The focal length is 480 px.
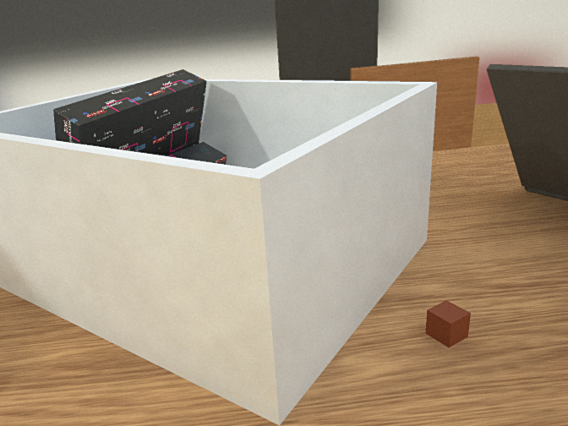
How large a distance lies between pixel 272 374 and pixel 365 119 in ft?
0.617

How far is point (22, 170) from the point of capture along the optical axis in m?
0.379

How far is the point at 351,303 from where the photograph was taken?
0.386 meters

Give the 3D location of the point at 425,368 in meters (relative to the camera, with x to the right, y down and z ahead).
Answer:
(0.102, 0.113, 0.360)

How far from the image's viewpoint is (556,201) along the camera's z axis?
623mm

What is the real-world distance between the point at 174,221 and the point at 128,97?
25.5 cm

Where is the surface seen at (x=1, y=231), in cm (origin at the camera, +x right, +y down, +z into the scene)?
(-26.9, 1.7, 44.3)

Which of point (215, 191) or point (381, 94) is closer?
point (215, 191)

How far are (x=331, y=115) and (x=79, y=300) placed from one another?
0.320m

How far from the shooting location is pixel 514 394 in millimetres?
334

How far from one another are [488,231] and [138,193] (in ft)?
1.340

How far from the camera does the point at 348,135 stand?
0.330 metres

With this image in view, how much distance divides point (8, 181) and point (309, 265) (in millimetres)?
274

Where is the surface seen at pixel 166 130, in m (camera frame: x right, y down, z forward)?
(-0.136, -0.096, 0.552)

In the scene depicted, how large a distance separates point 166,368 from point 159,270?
0.091 m

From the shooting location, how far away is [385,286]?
0.450 metres

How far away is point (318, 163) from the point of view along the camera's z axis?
30.0cm

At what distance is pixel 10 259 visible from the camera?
45.5 cm

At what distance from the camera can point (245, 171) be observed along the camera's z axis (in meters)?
0.261
